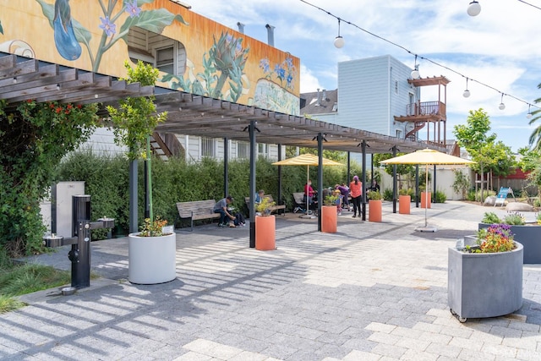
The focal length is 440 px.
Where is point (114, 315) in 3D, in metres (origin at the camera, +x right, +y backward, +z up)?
(-1.81, -5.16, -1.57)

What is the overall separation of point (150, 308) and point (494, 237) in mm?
4235

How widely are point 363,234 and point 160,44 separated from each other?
36.5ft

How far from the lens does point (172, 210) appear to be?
13.1 meters

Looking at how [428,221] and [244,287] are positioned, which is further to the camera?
[428,221]

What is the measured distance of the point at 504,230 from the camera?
5.85 metres

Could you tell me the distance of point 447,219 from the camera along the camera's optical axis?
1622cm

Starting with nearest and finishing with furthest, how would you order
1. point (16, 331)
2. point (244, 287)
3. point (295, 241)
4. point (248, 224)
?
point (16, 331), point (244, 287), point (295, 241), point (248, 224)

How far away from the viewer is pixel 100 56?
43.8ft

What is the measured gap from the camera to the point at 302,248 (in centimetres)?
968

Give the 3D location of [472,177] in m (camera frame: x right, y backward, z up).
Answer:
(13.09, -28.81, 0.16)

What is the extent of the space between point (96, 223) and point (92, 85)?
200 cm

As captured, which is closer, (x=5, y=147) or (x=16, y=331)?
(x=16, y=331)

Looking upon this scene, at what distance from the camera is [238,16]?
21000mm

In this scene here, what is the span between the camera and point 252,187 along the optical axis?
10.2 meters

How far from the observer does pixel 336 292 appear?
614 cm

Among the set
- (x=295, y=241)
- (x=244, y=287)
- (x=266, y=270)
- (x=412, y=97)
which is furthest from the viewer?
(x=412, y=97)

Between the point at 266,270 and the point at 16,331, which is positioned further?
the point at 266,270

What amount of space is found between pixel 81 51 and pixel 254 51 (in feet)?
31.9

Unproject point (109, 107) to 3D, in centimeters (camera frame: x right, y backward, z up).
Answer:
(-249, -686, 112)

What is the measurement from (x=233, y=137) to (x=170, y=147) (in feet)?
7.92

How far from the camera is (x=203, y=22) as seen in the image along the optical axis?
1739 centimetres

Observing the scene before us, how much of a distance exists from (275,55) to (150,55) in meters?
7.09
